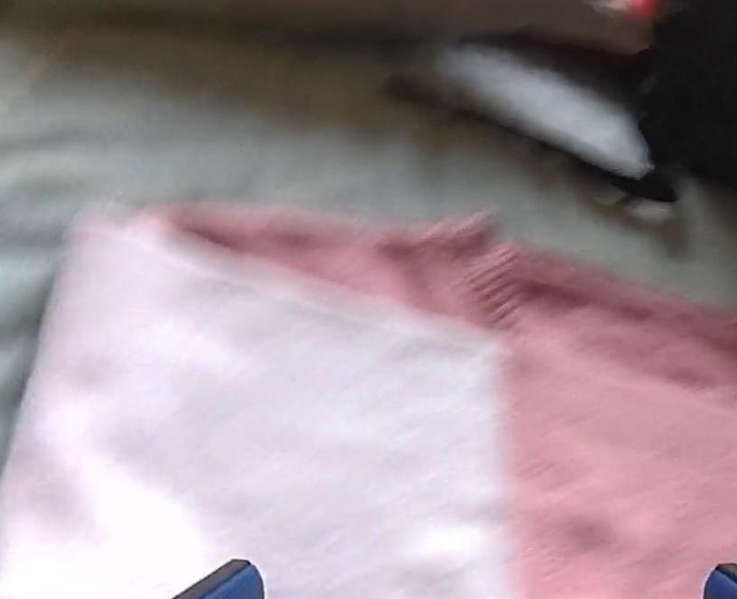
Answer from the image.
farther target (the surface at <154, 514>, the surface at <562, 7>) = the surface at <562, 7>
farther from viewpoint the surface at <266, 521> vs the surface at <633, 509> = the surface at <633, 509>
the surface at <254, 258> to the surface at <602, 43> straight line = 35.1 cm
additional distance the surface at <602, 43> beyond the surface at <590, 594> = 28.7 cm
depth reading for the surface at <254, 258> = 23.9 cm
